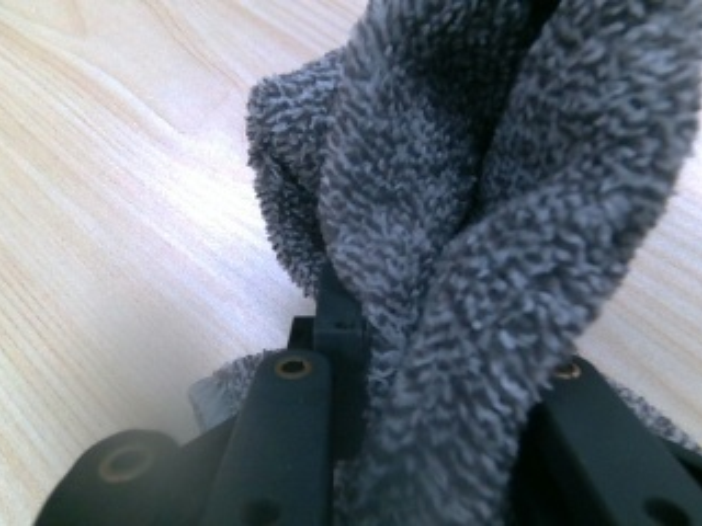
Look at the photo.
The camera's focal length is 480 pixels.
distance camera to the spot at (488, 286) (meters): 0.07
deeper of the spot at (69, 410) and the spot at (88, 51): spot at (88, 51)
the spot at (270, 147) depth estimate (meters): 0.09
farther target (the spot at (369, 321), the spot at (527, 272)): spot at (369, 321)
range to the spot at (395, 119) (meters): 0.08
the spot at (270, 147) distance from the spot at (69, 410) (meters): 0.09
